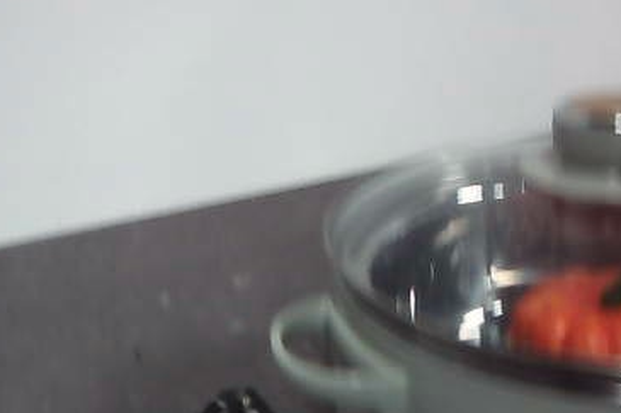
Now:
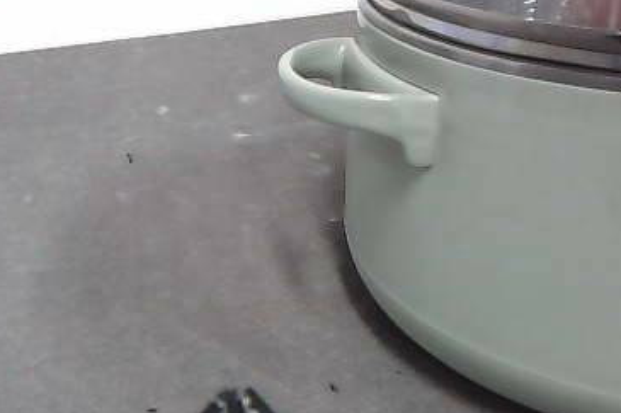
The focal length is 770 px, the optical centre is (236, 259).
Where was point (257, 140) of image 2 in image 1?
[253, 330]
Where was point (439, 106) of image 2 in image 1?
[407, 383]
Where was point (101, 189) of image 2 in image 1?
[113, 393]
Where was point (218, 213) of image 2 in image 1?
out of view
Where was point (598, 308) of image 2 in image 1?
out of view
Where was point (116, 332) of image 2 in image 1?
out of view
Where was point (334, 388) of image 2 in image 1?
out of view
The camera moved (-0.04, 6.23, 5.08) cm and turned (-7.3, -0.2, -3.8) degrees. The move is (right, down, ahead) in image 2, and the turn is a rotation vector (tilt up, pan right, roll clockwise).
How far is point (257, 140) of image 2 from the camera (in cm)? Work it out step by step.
Same point in image 1: (253, 330)
Lens distortion: small
Without the rotation = (253, 330) rotated by (7.3, 0.2, 3.8) degrees = (254, 233)
Parallax in y = 233 - 140 = 93 px
Pixels from centre = 233 - 259 = -26 px
Depth = (focal length * move down - pixels from centre * move ahead) / parallax = (770 * 6.23 - (-26) * 5.08) / 93 = (4797.1 - (-132.08)) / 93 = 4929.18 / 93 = 53.0 cm
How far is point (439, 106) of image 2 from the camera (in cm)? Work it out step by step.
Same point in image 1: (407, 383)
Lens distortion: small
Without the rotation = (407, 383) rotated by (7.3, 0.2, 3.8) degrees = (402, 295)
Parallax in y = 295 - 106 = 189 px
Pixels from centre = 295 - 259 = 36 px
Depth = (focal length * move down - pixels from centre * move ahead) / parallax = (770 * 6.23 - 36 * 5.08) / 189 = (4797.1 - 182.88) / 189 = 4614.22 / 189 = 24.4 cm
